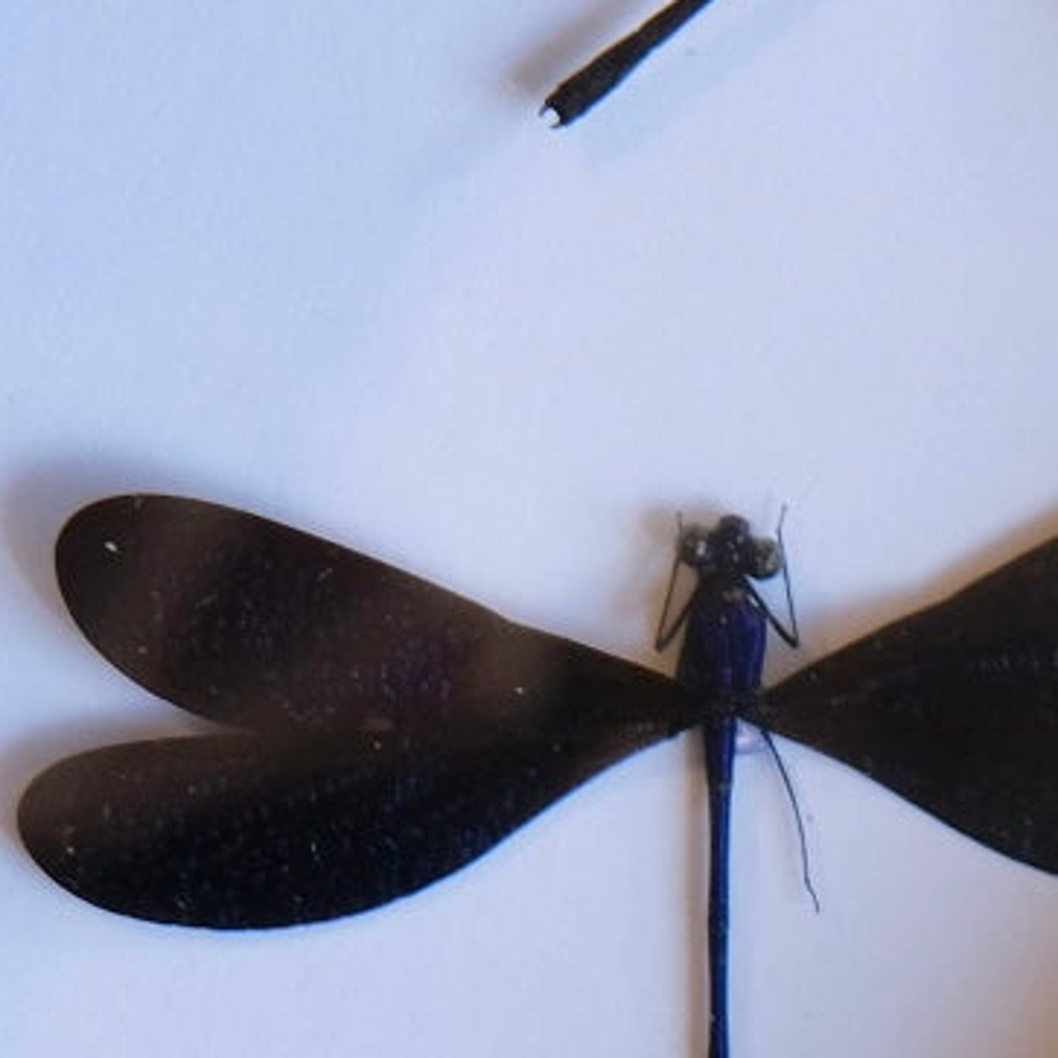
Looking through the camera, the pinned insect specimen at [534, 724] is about twenty-four centimetres away.
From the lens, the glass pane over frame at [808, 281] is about twenty-four centimetres away.
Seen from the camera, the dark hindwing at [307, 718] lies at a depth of twenty-three centimetres.
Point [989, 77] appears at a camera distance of twenty-four centimetres.
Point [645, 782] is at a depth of twenty-four centimetres.
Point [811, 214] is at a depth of twenty-four centimetres.
